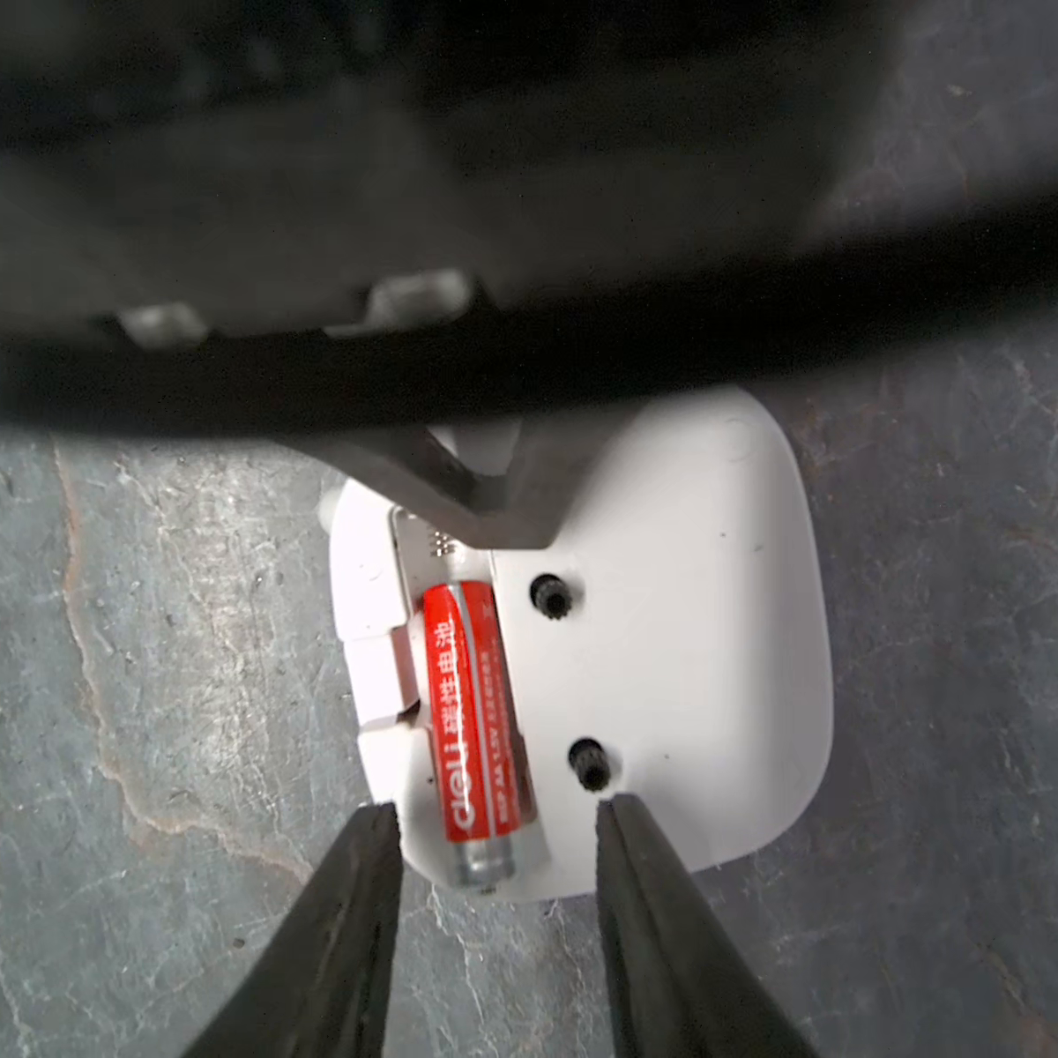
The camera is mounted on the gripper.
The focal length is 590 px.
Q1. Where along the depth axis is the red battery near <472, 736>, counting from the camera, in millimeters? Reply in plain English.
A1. Looking through the camera, the red battery near <472, 736> is about 108 millimeters away.

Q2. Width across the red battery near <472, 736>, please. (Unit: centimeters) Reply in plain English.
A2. Side to side, the width of the red battery near <472, 736> is about 1.5 centimeters.

